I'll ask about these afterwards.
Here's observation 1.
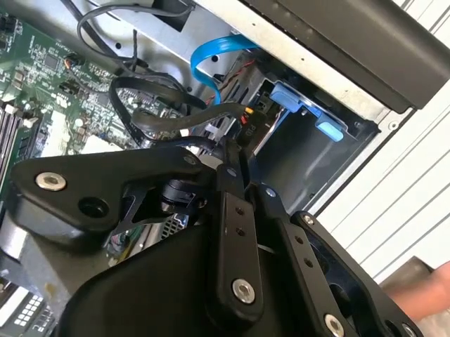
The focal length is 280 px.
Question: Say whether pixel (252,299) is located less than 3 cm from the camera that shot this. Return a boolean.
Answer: False

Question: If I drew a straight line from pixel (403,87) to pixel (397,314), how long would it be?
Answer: 10.5 cm.

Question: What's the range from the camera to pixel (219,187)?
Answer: 11.0 cm.

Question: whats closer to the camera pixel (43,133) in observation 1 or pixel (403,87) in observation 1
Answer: Pixel (403,87) in observation 1.

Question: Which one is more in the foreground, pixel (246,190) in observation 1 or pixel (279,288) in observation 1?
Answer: Pixel (279,288) in observation 1.

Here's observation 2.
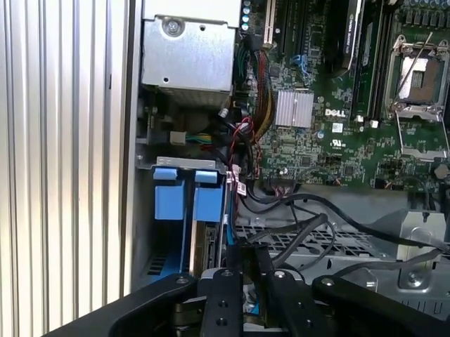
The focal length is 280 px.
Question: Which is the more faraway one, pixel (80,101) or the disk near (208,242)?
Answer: Pixel (80,101).

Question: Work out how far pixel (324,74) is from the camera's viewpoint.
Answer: 34.1 cm.

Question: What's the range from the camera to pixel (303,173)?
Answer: 35.4 cm.

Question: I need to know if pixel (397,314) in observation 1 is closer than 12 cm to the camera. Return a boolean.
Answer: True

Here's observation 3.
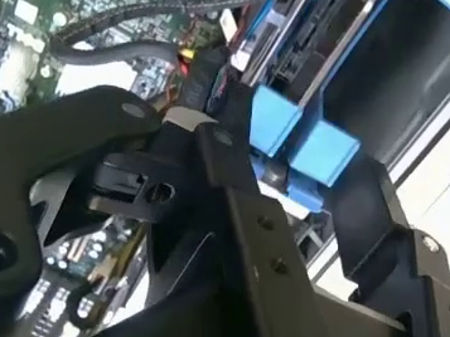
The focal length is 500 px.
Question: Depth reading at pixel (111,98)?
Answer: 11.1 cm.

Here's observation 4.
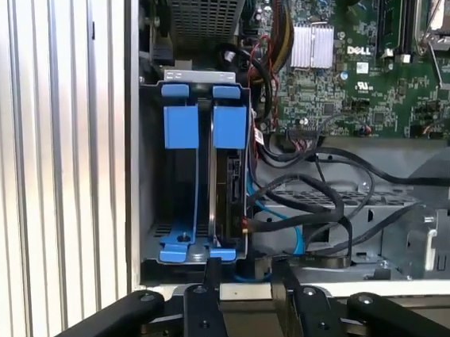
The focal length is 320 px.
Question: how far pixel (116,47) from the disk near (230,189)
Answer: 23.0 cm.

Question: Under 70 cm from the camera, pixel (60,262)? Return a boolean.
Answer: True

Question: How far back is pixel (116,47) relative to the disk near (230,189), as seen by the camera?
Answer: 13.2 cm.

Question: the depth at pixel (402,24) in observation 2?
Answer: 33.8 cm.

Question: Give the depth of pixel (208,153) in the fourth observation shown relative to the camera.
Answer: 21.2 cm.

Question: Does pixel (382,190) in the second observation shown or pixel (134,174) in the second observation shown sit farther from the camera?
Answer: Pixel (382,190) in the second observation shown.

